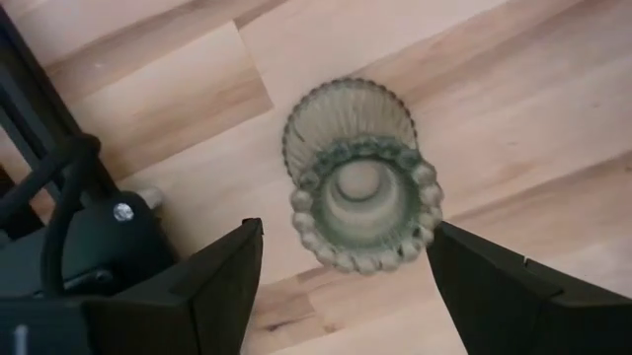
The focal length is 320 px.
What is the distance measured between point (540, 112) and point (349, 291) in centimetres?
14.1

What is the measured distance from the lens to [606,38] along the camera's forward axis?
0.487ft

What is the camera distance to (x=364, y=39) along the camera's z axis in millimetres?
153

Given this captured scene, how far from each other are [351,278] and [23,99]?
0.635 feet

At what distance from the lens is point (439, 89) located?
15.8cm

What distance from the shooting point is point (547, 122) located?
0.526 ft

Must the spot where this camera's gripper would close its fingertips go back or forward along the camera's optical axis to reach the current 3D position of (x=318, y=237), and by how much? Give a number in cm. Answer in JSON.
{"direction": "back", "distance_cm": 2.8}

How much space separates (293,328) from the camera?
201 mm

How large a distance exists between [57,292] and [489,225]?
211 mm

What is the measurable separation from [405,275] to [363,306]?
32 millimetres

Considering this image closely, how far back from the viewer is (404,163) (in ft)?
0.248

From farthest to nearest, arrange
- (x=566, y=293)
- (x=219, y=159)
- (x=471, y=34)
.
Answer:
1. (x=219, y=159)
2. (x=471, y=34)
3. (x=566, y=293)

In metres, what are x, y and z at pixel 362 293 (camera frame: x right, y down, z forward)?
(0.027, 0.068, 0.192)

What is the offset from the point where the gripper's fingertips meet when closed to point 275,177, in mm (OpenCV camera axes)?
(-34, -21, 65)

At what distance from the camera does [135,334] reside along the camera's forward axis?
0.043 meters

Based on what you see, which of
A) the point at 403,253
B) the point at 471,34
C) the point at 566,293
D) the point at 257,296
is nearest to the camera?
the point at 566,293

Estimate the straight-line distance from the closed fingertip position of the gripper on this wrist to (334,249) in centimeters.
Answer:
2.8

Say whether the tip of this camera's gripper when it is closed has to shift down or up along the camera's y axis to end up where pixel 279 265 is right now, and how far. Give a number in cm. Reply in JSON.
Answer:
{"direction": "down", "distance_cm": 3.1}

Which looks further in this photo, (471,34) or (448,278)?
(471,34)

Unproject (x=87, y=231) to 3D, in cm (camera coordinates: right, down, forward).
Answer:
(-11.7, 2.6, 16.0)

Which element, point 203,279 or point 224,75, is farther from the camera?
point 224,75

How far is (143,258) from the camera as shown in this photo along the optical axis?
0.164 metres

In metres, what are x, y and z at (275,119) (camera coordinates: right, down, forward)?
(-0.023, -0.031, 0.165)

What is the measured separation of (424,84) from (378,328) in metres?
0.147

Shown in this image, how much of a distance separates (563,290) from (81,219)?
19.2 centimetres

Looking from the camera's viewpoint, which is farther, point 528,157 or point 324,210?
point 528,157

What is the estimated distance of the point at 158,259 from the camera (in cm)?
16.5
